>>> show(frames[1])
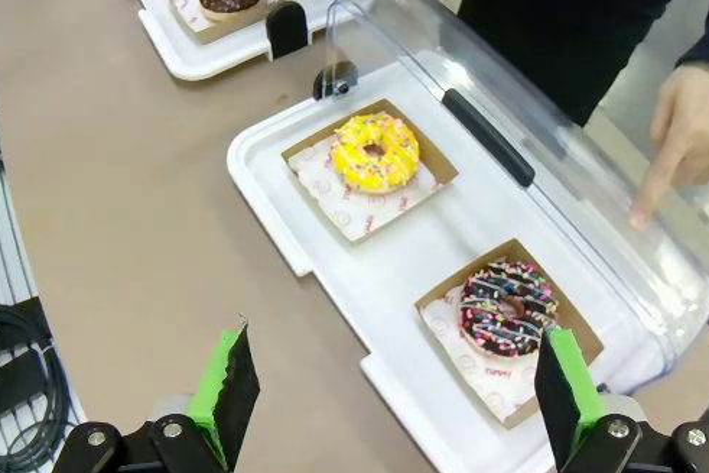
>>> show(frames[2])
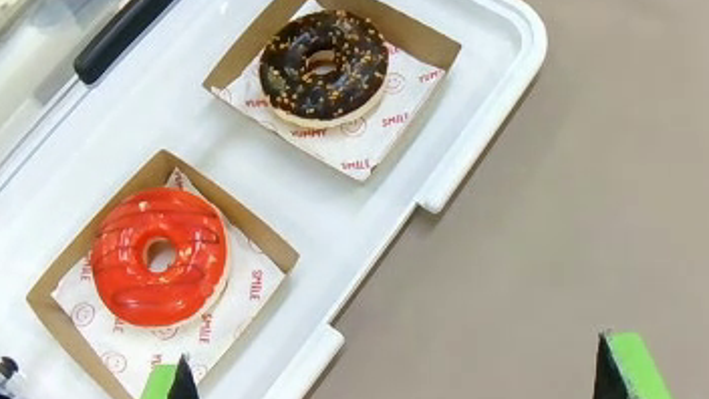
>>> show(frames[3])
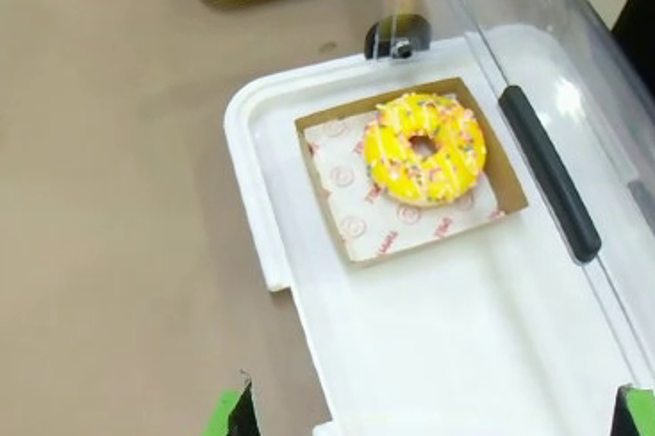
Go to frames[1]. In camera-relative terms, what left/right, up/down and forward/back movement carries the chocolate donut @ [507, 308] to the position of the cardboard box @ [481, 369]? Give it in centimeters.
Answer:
left by 2.6 cm, down by 5.6 cm, back by 1.2 cm
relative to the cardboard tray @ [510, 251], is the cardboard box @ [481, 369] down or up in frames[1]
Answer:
down
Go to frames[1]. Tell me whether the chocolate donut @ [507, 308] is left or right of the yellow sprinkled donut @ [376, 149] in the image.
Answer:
right
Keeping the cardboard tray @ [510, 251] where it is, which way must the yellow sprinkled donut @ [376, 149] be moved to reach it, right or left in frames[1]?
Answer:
right
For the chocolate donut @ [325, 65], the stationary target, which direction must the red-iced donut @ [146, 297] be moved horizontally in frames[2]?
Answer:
right
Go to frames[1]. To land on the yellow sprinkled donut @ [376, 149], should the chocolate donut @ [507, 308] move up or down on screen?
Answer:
up
